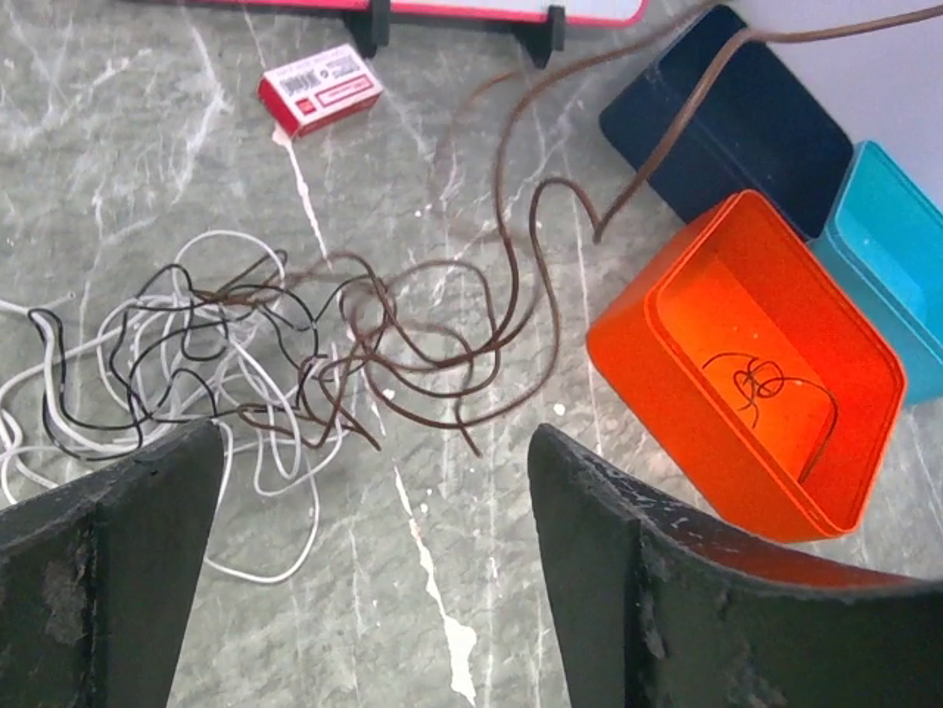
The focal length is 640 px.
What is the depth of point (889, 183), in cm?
59.6
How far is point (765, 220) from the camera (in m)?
0.462
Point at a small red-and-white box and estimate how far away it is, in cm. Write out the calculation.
Position in the image: (320, 89)
Edge pixels: (306, 59), (332, 122)
Span in the image = sqrt((332 - 306)^2 + (122 - 59)^2) = 68 px
Real span ≈ 4.1 cm
Distance = focal length * real span / span in the image = 640 * 4.1 / 68 = 38.6 cm
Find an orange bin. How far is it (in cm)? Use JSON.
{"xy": [741, 354], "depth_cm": 43.4}
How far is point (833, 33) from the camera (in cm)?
67.5
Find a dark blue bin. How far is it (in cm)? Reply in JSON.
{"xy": [762, 140], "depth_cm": 59.0}
